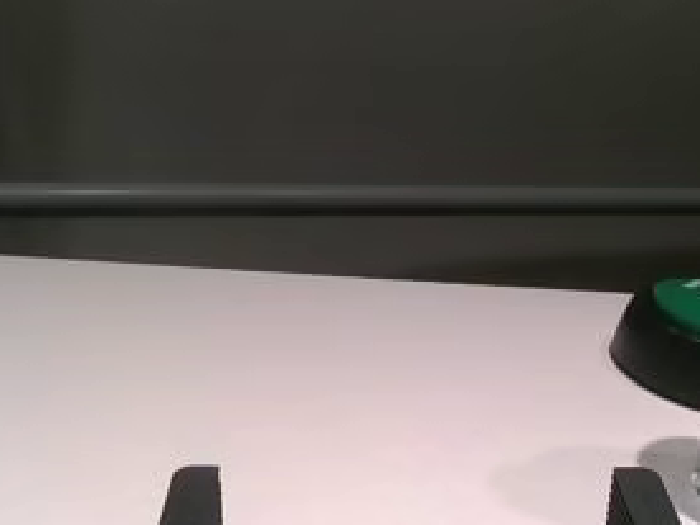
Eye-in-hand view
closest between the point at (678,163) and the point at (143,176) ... the point at (143,176)
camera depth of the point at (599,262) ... 110.0 cm
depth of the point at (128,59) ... 83.3 cm
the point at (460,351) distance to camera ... 42.9 cm
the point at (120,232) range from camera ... 89.1 cm
